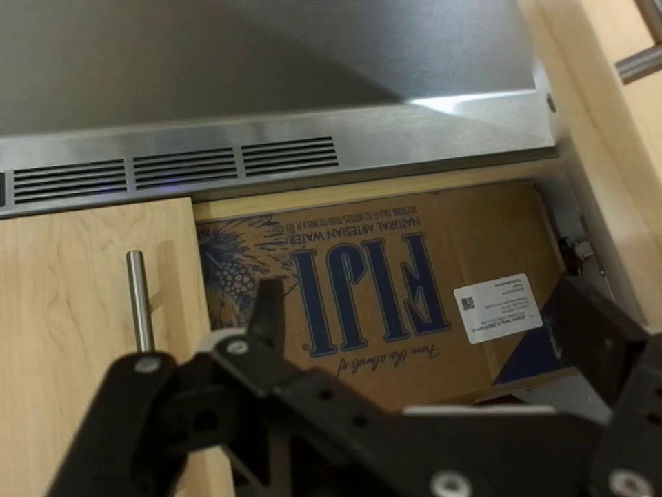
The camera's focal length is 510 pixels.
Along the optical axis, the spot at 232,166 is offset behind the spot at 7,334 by 8.0cm.
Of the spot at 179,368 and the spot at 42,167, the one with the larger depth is the spot at 42,167.
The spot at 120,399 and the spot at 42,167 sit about 36.6cm from each other.
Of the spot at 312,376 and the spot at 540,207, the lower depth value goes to the spot at 312,376.
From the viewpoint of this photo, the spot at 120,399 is 9.6cm away.
